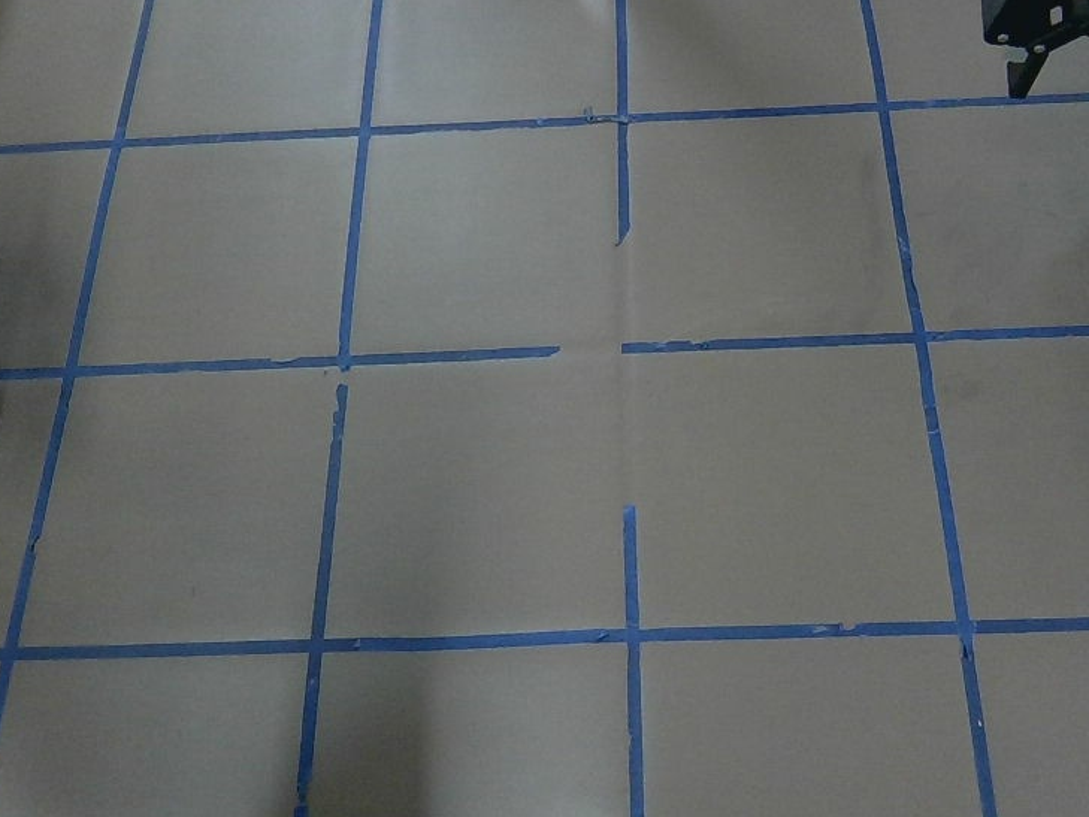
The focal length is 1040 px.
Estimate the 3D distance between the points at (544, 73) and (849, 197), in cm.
31.5
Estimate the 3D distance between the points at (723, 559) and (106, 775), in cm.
48.4
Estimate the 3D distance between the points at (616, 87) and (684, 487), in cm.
40.2
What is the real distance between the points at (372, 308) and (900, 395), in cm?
45.5
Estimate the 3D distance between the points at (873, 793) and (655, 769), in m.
0.15
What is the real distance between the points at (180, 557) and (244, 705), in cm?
13.3
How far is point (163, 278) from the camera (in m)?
0.94
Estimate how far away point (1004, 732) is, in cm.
74.5
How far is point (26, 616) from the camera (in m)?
0.81
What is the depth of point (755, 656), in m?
0.78
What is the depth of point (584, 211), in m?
0.94
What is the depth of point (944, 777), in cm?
73.5
